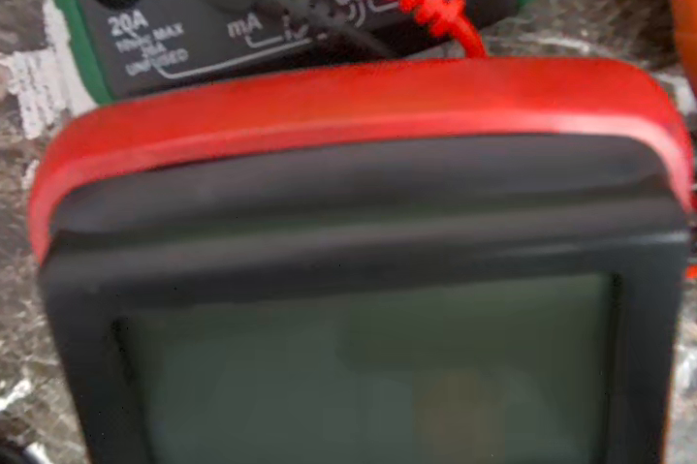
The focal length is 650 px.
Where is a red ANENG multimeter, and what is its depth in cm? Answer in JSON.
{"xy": [356, 399], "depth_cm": 8.5}
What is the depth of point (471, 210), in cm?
7.6
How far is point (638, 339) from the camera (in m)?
0.081
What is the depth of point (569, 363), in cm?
8.3
